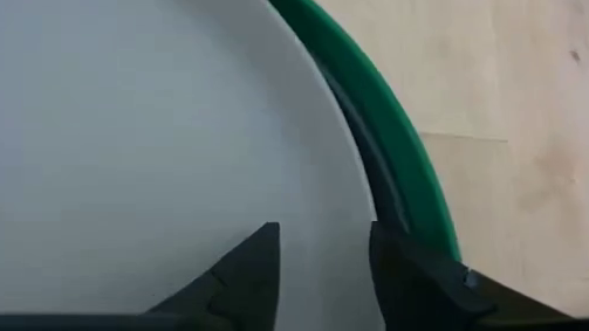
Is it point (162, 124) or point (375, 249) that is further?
point (162, 124)

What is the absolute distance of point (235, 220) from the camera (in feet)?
0.384

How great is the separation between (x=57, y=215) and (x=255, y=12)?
0.088 metres

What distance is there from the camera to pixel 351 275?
0.106 metres

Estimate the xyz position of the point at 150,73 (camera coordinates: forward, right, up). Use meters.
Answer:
(0.123, -0.047, 0.030)

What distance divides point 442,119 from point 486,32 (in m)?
0.055

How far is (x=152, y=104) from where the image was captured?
0.123 meters

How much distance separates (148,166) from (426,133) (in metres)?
0.112

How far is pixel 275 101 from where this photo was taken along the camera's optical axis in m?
0.118

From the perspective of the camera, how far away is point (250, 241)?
0.294 ft

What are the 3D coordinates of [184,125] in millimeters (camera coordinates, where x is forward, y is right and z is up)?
(122, -35, 13)

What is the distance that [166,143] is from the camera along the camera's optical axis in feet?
0.399

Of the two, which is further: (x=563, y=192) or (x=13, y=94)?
(x=563, y=192)

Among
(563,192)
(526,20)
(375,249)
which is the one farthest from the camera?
(526,20)

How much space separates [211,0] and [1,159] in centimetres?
8.3

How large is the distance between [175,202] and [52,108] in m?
0.051

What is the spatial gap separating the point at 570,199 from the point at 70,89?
19.5 centimetres

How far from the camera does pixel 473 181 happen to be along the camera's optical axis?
156mm

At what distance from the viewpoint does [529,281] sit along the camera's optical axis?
0.145 m

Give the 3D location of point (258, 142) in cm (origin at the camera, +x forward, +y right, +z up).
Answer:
(11.9, -1.1, 0.7)

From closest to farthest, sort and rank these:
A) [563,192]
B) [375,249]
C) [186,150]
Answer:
1. [375,249]
2. [186,150]
3. [563,192]

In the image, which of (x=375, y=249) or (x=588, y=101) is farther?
(x=588, y=101)

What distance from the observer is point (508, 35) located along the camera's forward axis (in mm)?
183
